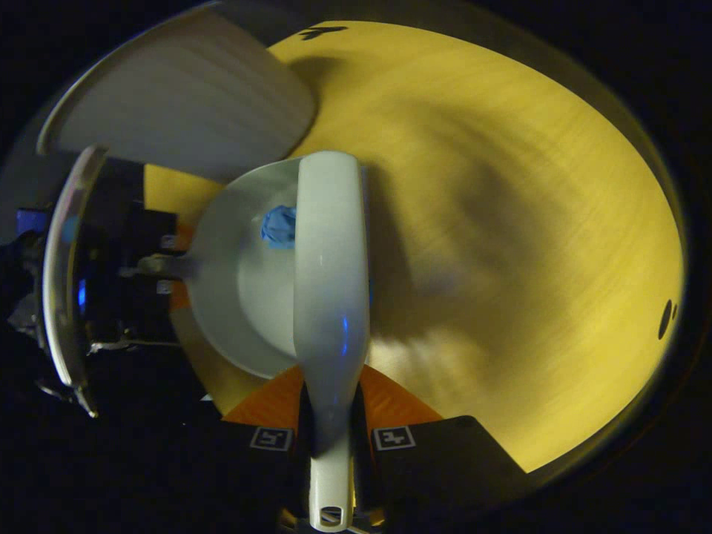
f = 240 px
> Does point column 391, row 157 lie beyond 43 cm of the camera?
No
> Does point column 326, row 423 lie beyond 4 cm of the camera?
Yes
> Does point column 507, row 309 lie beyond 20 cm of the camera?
No
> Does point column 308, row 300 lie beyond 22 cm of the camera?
No
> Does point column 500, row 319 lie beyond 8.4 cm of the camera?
Yes
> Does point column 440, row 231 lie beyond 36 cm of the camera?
No
